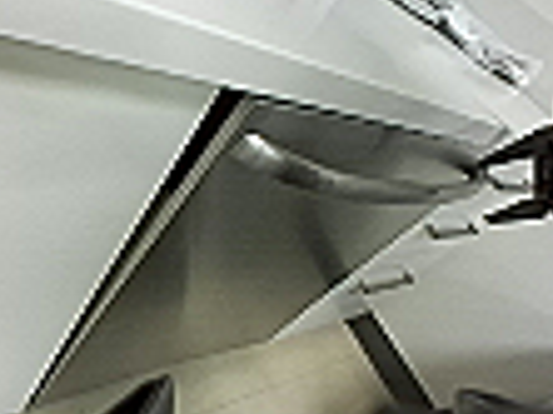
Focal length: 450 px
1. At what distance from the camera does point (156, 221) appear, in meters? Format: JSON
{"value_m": 0.467}
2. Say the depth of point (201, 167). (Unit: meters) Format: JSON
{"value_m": 0.415}
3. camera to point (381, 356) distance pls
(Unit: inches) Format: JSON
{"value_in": 60.8}
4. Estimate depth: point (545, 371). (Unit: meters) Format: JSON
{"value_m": 1.232}
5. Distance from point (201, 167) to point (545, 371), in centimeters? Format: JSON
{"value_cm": 120.8}
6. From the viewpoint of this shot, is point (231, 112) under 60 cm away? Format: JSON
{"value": true}
